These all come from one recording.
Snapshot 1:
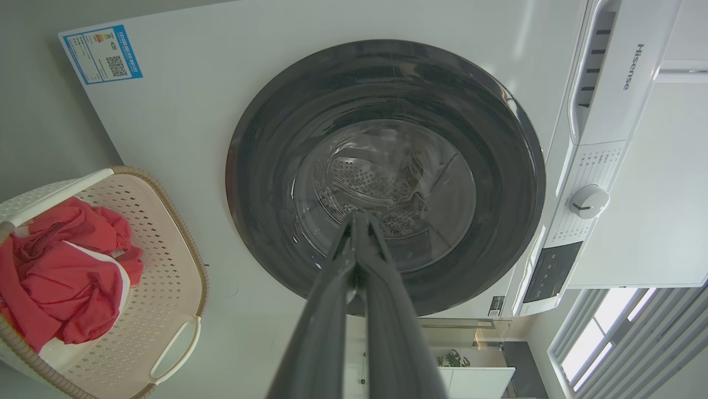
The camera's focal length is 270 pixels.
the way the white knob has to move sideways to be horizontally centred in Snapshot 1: left.
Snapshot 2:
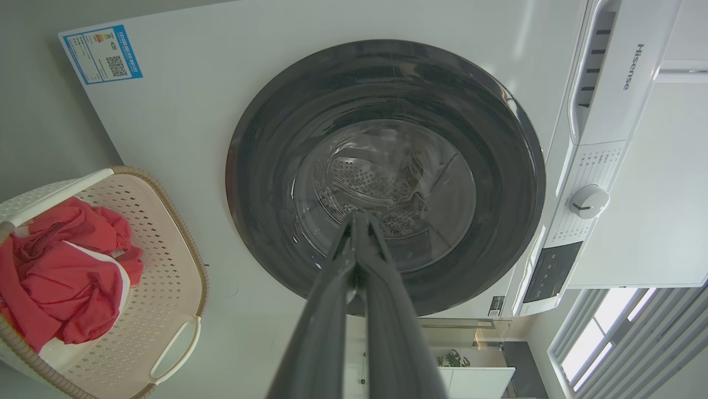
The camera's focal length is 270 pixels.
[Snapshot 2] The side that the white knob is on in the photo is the right.
